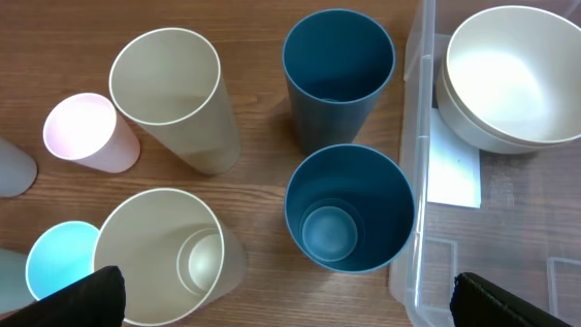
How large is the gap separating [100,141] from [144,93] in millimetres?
102

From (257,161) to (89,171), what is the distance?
0.21m

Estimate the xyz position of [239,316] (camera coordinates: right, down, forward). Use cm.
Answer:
(-5.5, 16.6, 36.2)

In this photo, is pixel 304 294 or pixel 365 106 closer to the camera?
pixel 365 106

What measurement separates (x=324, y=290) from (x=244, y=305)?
3.54 inches

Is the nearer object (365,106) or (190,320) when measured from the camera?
(365,106)

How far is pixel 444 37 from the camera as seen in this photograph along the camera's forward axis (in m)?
0.46

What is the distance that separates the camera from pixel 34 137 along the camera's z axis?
0.44 meters

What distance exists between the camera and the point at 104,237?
232 millimetres

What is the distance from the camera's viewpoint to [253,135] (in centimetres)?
42.9

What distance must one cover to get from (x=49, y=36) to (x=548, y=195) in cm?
70.5

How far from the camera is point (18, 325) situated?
0.06 meters

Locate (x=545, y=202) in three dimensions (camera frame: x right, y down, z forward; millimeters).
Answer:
(300, 46, 389)

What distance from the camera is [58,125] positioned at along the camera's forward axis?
0.35m

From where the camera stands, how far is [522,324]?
2.64 inches

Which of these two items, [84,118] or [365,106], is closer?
[365,106]

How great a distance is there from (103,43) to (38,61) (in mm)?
94

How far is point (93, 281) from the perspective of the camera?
82 millimetres

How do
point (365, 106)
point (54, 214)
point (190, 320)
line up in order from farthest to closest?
point (54, 214), point (190, 320), point (365, 106)

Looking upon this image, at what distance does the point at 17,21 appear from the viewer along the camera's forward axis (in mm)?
502

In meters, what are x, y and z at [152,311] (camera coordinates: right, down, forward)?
(-0.100, 0.107, 0.242)

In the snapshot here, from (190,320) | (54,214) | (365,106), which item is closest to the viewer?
(365,106)

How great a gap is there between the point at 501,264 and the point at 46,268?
0.47 meters
